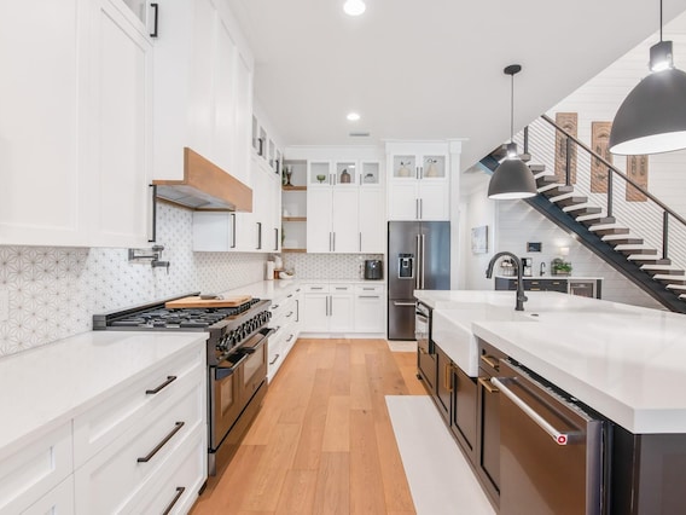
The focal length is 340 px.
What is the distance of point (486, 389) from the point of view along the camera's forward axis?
168 centimetres

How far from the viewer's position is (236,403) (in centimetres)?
212

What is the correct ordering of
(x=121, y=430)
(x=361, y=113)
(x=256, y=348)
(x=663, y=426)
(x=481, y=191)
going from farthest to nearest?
(x=481, y=191) → (x=361, y=113) → (x=256, y=348) → (x=121, y=430) → (x=663, y=426)

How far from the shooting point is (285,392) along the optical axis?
3192 millimetres

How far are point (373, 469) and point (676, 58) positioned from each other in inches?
357

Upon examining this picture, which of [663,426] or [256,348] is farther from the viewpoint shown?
[256,348]

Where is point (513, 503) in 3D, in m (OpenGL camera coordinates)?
(0.67, -0.96, -1.31)

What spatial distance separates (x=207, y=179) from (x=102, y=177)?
58cm

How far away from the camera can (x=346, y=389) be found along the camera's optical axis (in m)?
3.26

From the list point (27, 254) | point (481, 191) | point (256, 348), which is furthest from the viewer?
point (481, 191)

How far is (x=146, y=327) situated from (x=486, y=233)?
274 inches

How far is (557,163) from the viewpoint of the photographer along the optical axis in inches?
251

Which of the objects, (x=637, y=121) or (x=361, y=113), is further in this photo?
(x=361, y=113)

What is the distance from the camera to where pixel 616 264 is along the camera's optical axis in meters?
5.02

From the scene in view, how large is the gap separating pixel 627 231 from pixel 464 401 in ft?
16.2

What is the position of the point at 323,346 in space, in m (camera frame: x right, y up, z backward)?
(-0.28, -1.26, -4.78)

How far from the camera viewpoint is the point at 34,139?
110 centimetres

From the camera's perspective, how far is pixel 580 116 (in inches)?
270

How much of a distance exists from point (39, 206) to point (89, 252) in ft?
2.55

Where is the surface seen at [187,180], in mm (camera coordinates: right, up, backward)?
(-817, 404, -1777)

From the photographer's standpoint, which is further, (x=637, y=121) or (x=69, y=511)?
(x=637, y=121)

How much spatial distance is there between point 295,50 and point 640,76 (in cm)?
802
